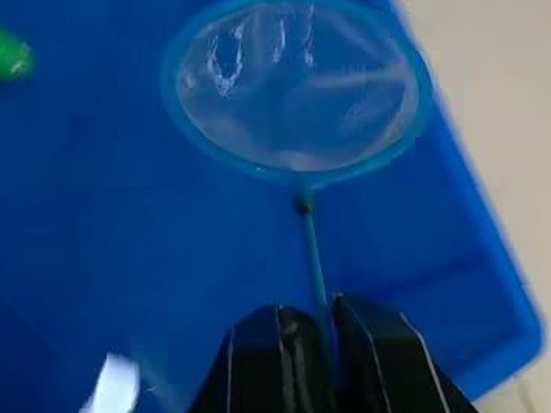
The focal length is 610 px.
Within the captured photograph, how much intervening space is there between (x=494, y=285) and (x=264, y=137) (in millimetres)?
104

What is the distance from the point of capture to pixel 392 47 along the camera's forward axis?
18.3 centimetres

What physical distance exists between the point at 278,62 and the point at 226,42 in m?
0.018

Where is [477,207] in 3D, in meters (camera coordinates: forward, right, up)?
(0.214, 0.071, -0.001)

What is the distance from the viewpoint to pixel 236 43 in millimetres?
182

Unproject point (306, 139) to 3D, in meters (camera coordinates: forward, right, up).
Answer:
(0.170, 0.008, 0.018)

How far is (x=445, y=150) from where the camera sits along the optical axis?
8.51 inches

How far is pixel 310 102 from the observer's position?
174 mm

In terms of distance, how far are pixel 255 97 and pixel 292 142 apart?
1.7 centimetres

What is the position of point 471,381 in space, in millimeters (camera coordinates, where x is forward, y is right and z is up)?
(197, 65, -58)

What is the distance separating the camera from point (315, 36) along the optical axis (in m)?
0.182

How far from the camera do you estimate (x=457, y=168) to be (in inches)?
8.47

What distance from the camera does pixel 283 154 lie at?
6.65 inches

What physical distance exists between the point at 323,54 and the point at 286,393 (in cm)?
13.2

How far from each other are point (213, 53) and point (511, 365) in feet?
0.468

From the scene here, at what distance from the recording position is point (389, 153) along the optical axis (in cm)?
17.2

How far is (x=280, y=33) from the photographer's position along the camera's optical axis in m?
0.182
